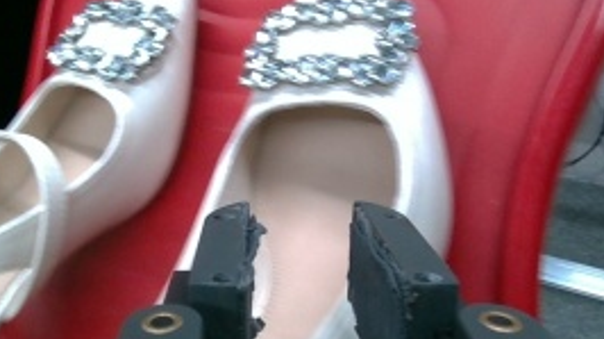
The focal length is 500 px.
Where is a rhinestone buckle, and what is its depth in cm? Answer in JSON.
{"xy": [384, 12], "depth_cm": 16.8}
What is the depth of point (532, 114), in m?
0.169
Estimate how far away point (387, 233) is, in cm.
9.2
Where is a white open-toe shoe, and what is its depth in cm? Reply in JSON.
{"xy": [48, 178], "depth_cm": 17.7}
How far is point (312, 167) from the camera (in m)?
0.186
